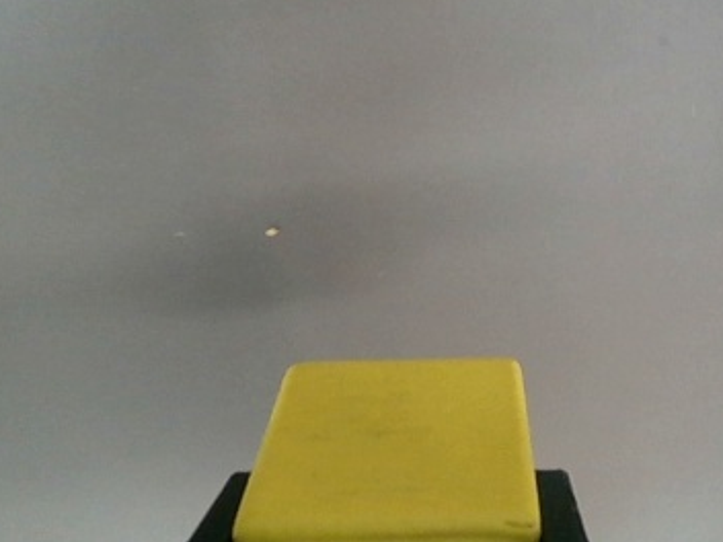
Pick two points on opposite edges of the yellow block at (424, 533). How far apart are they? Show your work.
True size ~ 5.0 cm
Opposite edges: (235, 533), (539, 533)
Size in the image = 539 - 235 = 304 px
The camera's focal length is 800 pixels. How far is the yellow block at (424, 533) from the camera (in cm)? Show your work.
Depth = focal length * true size / size in the image = 800 * 5.0 / 304 = 13.2 cm
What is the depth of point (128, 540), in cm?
47.7
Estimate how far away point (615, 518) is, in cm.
45.8
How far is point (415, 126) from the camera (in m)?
0.364
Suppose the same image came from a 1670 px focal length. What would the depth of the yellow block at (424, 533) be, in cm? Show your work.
Depth = focal length * true size / size in the image = 1670 * 5.0 / 304 = 27.5 cm
